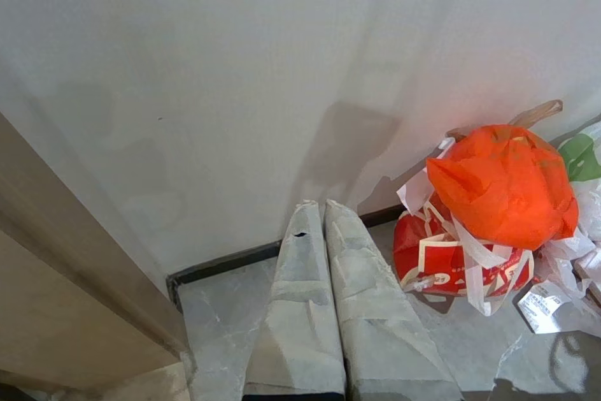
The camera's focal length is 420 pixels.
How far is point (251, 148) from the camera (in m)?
0.57
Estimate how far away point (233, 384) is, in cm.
75.8
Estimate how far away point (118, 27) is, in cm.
36.8
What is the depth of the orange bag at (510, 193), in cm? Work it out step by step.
Real size ≈ 19.4 cm
Endpoints: (471, 132), (542, 244)
Apparent size = sqrt((542 - 471)^2 + (244 - 132)^2) = 133 px
Distance = focal length * real size / apparent size = 420 * 19.4 / 133 = 61.3 cm
